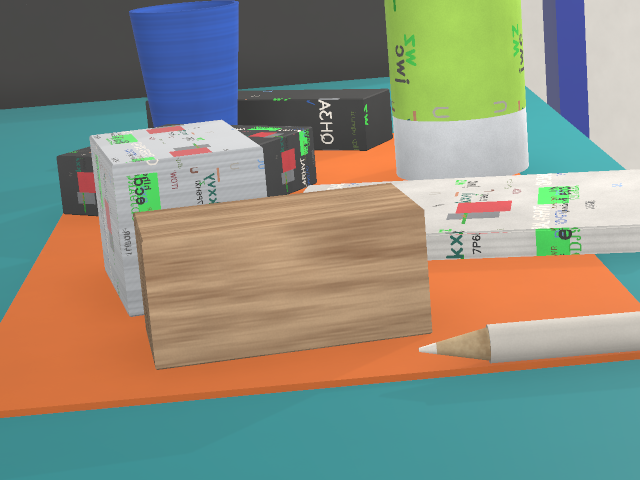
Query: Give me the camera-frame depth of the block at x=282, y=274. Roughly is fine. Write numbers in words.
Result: sixty-four centimetres
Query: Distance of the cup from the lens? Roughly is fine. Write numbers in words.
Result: one hundred six centimetres
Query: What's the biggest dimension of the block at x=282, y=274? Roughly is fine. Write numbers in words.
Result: twelve centimetres
